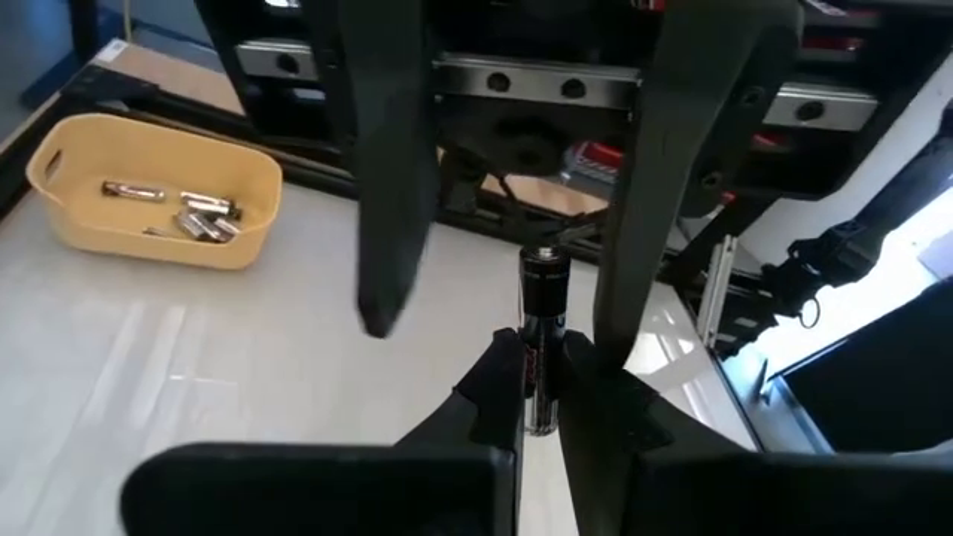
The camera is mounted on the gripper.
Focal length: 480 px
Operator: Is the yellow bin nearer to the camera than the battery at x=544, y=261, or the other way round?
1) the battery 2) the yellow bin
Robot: 1
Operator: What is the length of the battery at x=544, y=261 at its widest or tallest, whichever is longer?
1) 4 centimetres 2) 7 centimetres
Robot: 1
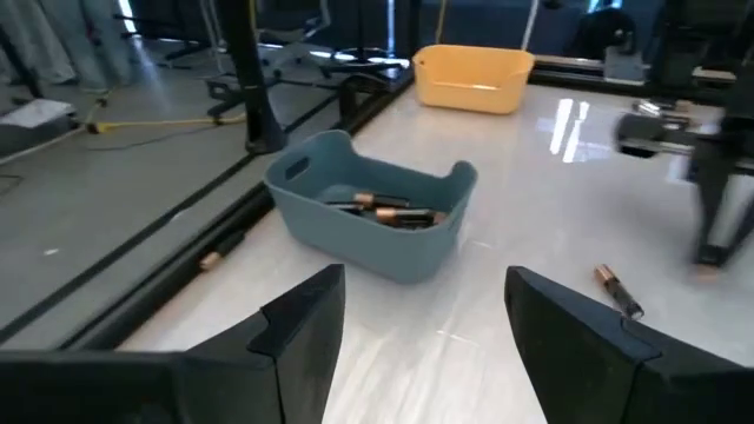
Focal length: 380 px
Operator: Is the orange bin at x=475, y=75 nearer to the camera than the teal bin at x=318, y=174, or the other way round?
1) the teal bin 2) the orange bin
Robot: 1
